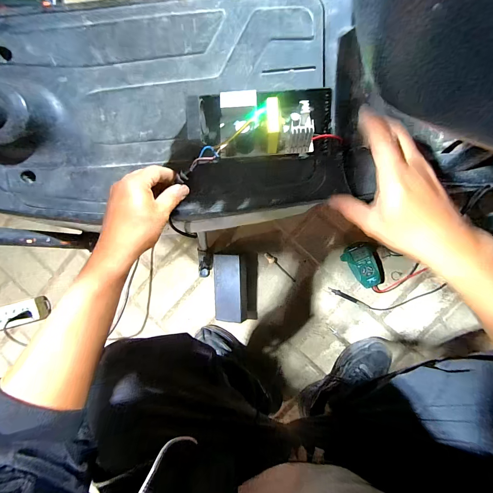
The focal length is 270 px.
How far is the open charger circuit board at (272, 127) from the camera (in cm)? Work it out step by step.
Edge pixels: (200, 122), (330, 120)
True size ≈ 15.5 cm
Size in the image = √((330 - 200)² + (122 - 120)²) = 130 px
Distance = focal length × true size / size in the image = 270 × 15.5 / 130 = 32.2 cm
